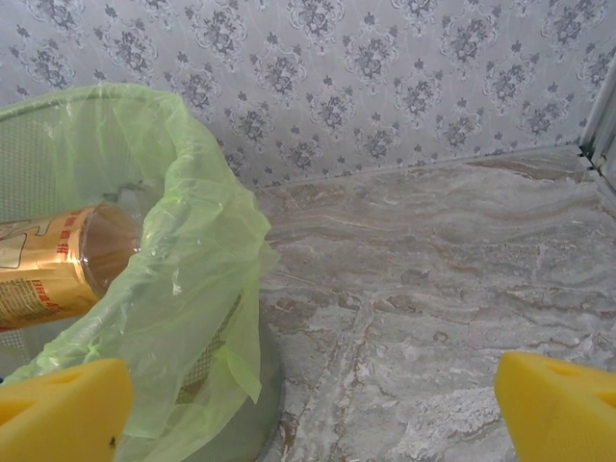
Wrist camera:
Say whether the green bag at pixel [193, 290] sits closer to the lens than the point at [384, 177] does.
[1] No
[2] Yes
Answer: 2
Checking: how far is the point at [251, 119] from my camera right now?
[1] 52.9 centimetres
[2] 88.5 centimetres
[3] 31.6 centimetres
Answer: 1
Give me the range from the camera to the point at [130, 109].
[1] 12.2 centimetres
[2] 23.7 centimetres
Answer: 2
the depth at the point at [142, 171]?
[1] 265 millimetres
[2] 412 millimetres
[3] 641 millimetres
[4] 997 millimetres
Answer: 1
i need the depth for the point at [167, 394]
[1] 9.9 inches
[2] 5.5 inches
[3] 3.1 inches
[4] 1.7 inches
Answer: 2
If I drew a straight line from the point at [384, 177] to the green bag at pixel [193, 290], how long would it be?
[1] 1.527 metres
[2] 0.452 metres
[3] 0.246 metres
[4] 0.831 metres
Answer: 2
